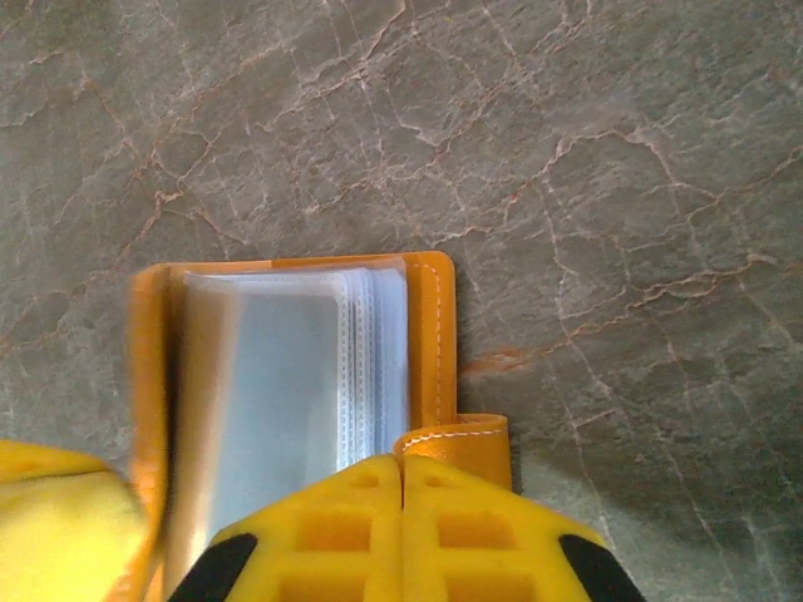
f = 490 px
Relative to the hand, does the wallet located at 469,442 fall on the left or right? Right.
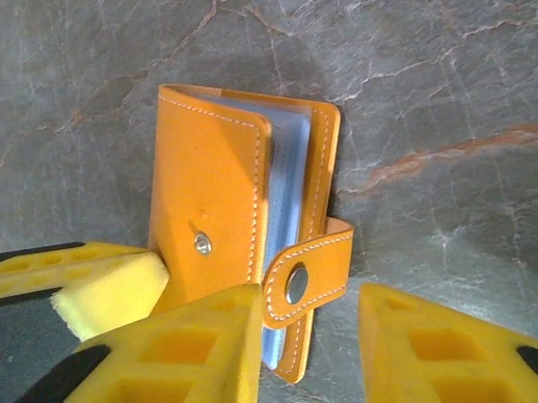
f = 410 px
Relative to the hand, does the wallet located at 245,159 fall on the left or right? Left.
